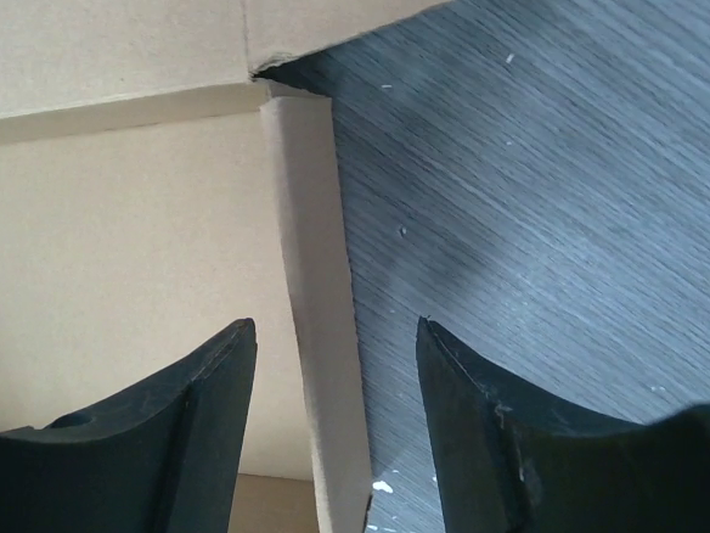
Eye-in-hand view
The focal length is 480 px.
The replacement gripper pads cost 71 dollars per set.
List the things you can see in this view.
An open cardboard box, a streaky grey surface with small pale specks, and two dark gripper fingers.
Could you work out the distance between the box at [315, 372] and the table at [564, 239]? I need it in mm.
103 mm
Tell me whether the table at [564, 239] is closer to the camera than the box at [315, 372].
nope
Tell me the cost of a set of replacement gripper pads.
A set of replacement gripper pads costs 71 dollars.
quick check: pixel [677, 141] or pixel [428, 393] closer to cam?
pixel [428, 393]
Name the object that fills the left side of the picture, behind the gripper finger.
An open cardboard box
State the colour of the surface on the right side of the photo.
Bluish grey
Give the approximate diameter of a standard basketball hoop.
A standard basketball hoop is about 18 inches, or 46 centimetres, in diameter.
